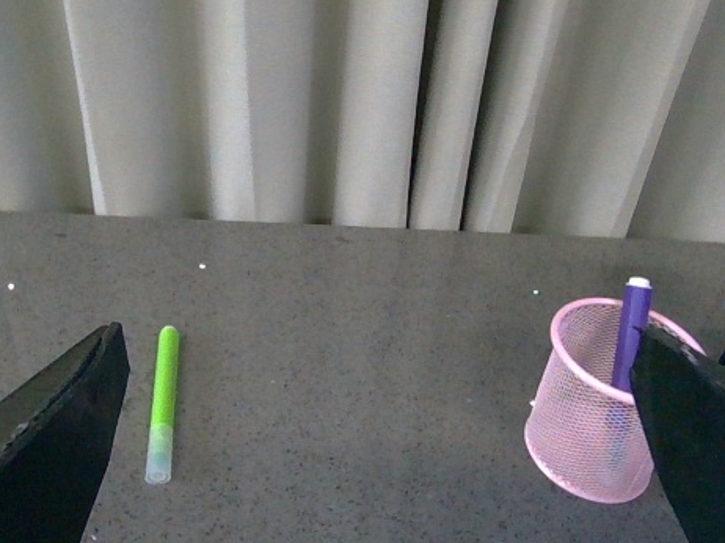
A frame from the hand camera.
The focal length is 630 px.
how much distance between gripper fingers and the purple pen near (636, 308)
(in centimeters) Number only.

34.8

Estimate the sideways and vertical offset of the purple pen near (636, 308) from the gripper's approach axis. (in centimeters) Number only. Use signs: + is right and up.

(19.2, -17.4)

